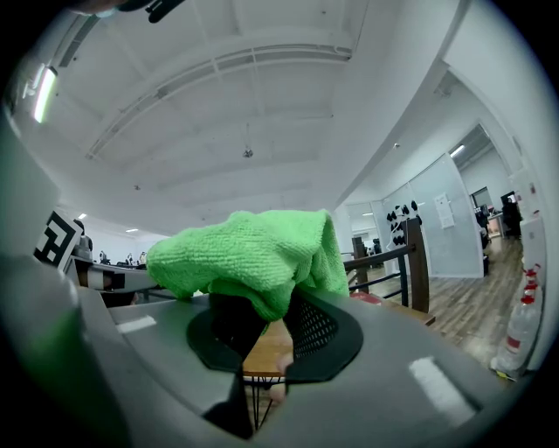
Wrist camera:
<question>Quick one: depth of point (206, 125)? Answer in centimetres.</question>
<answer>212.2 cm.</answer>
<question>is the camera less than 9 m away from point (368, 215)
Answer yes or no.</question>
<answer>Yes.</answer>
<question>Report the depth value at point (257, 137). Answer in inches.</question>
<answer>104.2 in.</answer>
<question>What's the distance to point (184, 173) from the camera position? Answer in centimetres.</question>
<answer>313.6 cm.</answer>
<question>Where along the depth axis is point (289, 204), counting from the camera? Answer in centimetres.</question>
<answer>553.9 cm.</answer>
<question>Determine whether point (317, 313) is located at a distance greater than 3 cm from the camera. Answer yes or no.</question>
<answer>Yes.</answer>
